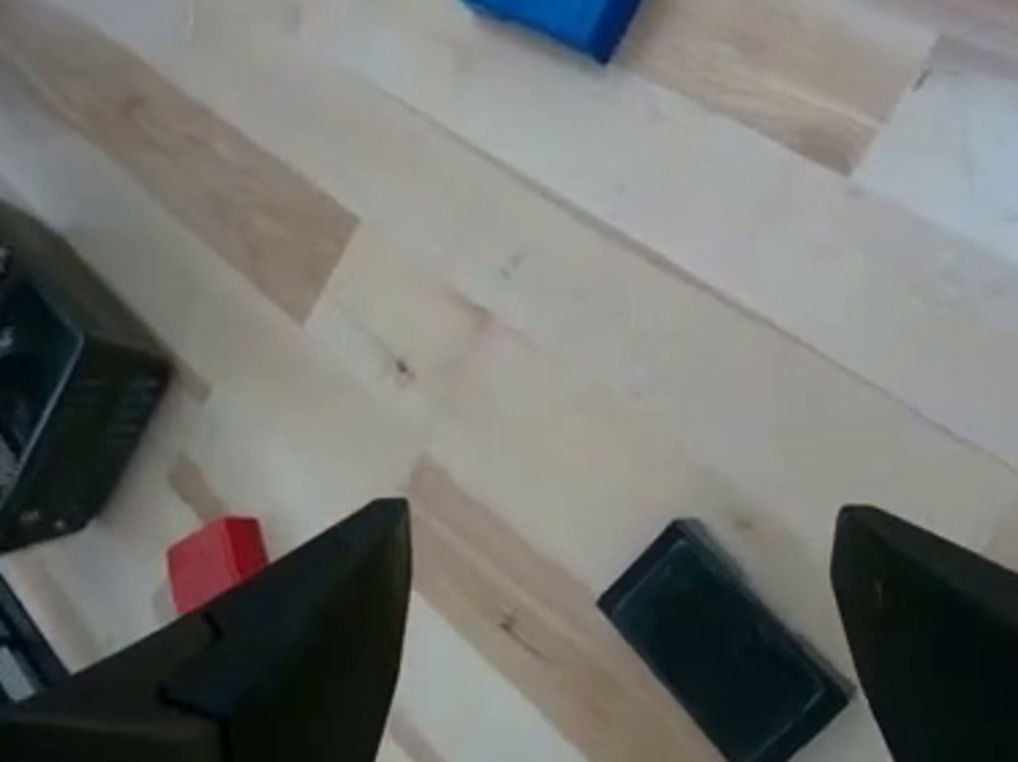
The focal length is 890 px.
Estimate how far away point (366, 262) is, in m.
0.32
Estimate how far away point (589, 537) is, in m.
0.27
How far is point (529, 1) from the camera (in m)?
0.28
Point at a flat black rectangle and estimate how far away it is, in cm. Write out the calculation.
Location: (725, 649)
Edge pixels: (636, 559), (806, 742)
Size in the image = √((806 − 636)² + (742 − 559)²) = 250 px
Real size ≈ 6.1 cm
Depth = focal length × real size / size in the image = 890 × 6.1 / 250 = 21.7 cm
